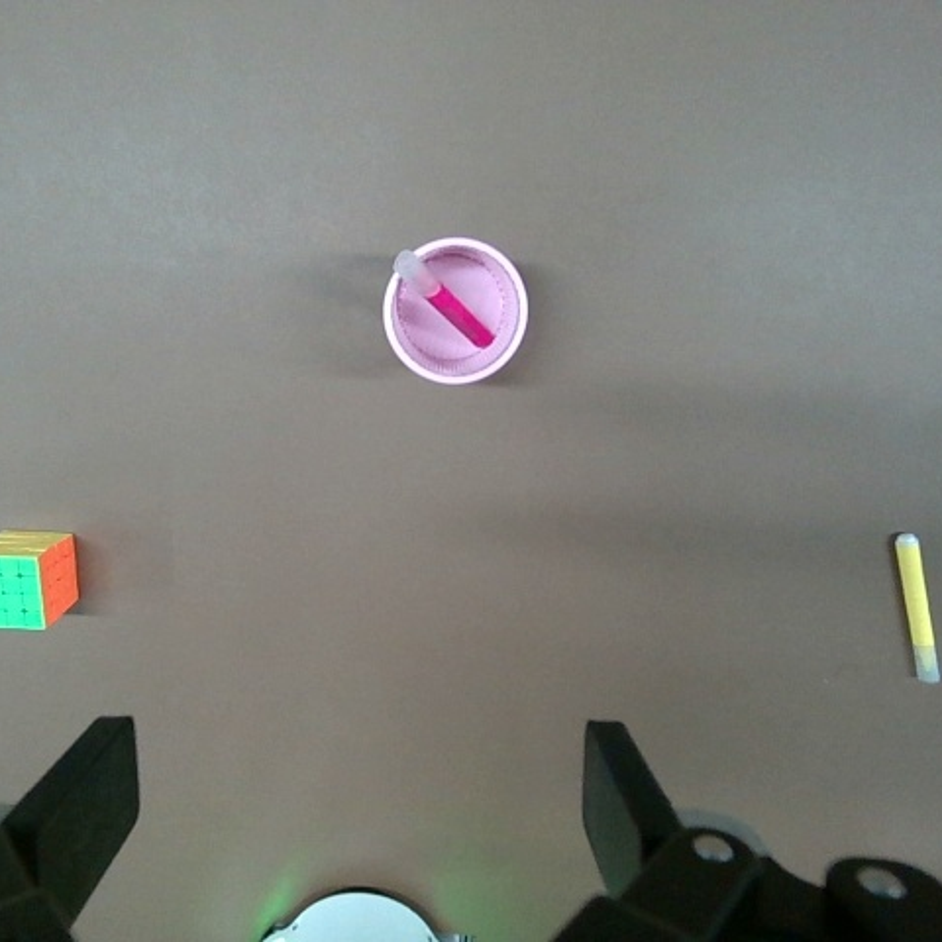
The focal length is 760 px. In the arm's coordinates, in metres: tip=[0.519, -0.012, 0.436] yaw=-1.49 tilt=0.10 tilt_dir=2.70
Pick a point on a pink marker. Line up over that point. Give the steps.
Pink marker: at (409, 265)
Spot straight below the gripper: (424, 459)
Offset right in the image ≈ -0.003 m
Offset up in the image ≈ 0.135 m
Image right, in the arm's axes = (cos(yaw), sin(yaw)) = (cos(-1.49), sin(-1.49)) = (0.081, -0.997)
Image up, in the arm's axes = (-sin(yaw), cos(yaw)) = (0.997, 0.081)
Move = offset right × image right + offset up × image up = -0.003 × (0.081, -0.997) + 0.135 × (0.997, 0.081) = (0.134, 0.014) m
New position = tip + move = (0.519, -0.012) + (0.134, 0.014) = (0.653, 0.002) m
Length of the move = √(0.134² + 0.014²) = 0.135 m
Lined up already (within 0.02 m)? 0.135 ≥ 0.02, so no
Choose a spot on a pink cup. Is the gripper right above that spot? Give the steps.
Pink cup: at (422, 328)
Spot straight below the gripper: (424, 459)
Offset right in the image ≈ 0.001 m
Offset up in the image ≈ 0.099 m
Image right, in the arm's axes = (cos(yaw), sin(yaw)) = (cos(-1.49), sin(-1.49)) = (0.081, -0.997)
Image up, in the arm's axes = (-sin(yaw), cos(yaw)) = (0.997, 0.081)
Move = offset right × image right + offset up × image up = 0.001 × (0.081, -0.997) + 0.099 × (0.997, 0.081) = (0.099, 0.007) m
New position = tip + move = (0.519, -0.012) + (0.099, 0.007) = (0.618, -0.005) m
Length of the move = √(0.099² + 0.007²) = 0.099 m
Lined up (within 0.02 m)? 0.099 ≥ 0.02, so no
